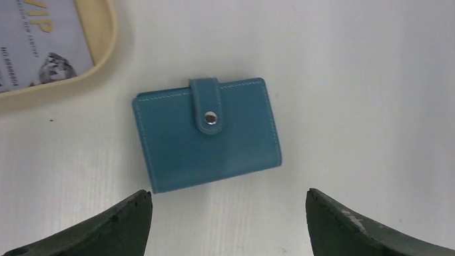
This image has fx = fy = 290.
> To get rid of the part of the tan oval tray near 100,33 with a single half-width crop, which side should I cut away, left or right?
Left
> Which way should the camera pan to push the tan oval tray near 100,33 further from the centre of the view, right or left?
Right
